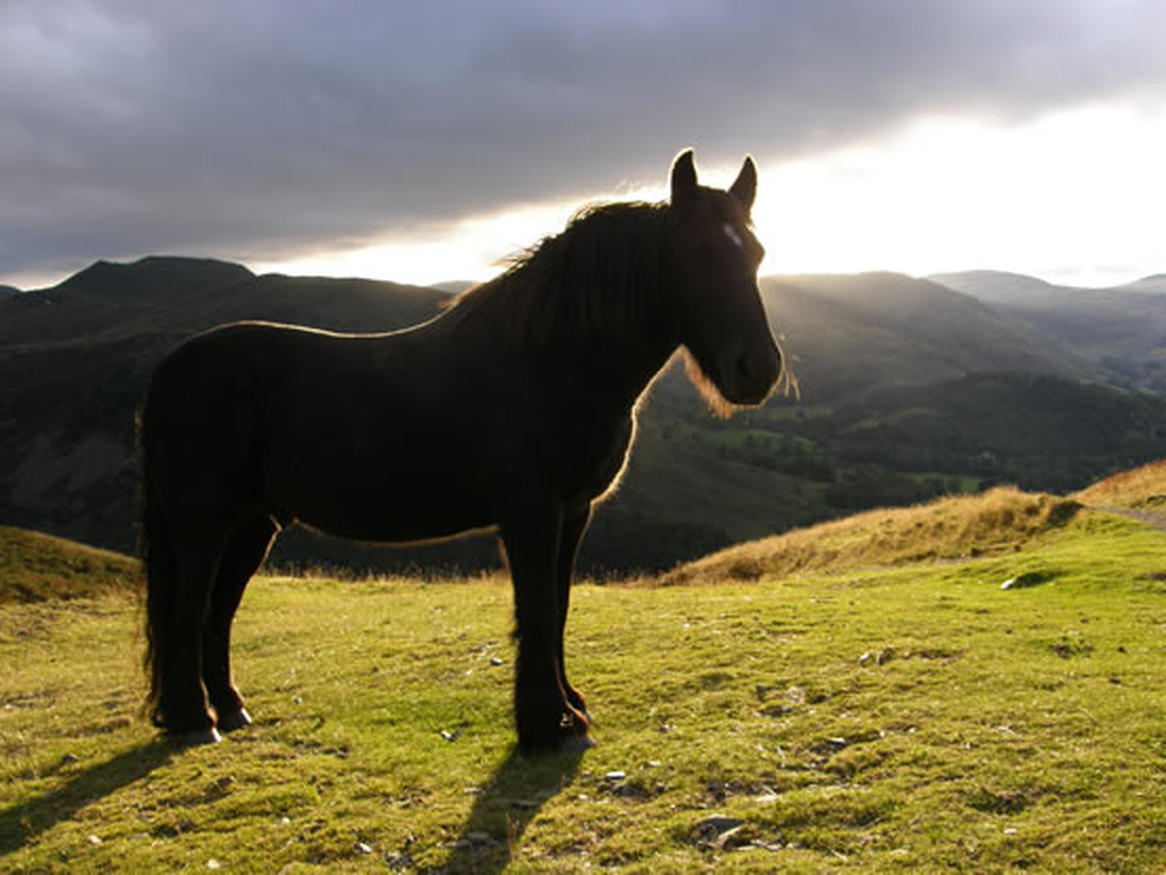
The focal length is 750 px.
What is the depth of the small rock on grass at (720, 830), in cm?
410.5
